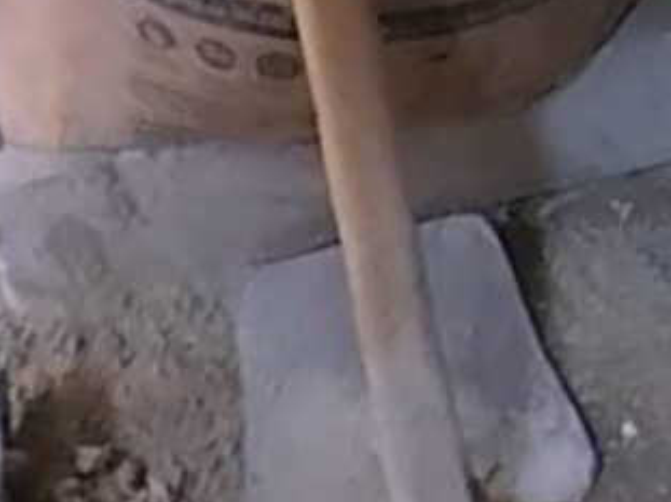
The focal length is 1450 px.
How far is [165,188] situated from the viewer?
29.99 inches

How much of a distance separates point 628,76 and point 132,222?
0.283 m

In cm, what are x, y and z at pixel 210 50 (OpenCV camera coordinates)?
(-5.5, -8.9, 64.0)

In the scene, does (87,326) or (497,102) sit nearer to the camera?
(497,102)

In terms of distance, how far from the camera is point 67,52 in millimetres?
691

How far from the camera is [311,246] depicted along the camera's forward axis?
0.798 metres

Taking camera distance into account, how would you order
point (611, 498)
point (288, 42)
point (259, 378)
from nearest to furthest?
point (288, 42) → point (611, 498) → point (259, 378)

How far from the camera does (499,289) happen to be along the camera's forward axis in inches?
29.99

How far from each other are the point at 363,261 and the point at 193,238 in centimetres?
23.8

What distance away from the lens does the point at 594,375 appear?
74.3 cm

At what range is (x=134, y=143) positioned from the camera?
73.1 cm

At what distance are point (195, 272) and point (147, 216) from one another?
49 millimetres

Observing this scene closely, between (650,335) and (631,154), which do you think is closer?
(650,335)

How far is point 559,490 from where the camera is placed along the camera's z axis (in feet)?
2.255

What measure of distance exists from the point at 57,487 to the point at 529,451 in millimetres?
231

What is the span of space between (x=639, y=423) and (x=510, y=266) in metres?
0.112

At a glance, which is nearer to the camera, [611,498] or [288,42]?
[288,42]

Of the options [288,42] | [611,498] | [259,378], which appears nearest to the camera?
[288,42]

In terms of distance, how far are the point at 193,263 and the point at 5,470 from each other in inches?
5.96

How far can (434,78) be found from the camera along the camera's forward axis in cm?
64.6

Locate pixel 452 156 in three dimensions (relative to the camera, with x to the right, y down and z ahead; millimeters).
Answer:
(64, -52, 791)

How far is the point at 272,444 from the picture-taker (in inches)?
28.64

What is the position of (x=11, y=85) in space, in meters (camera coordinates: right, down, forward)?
(-0.160, -0.083, 0.730)
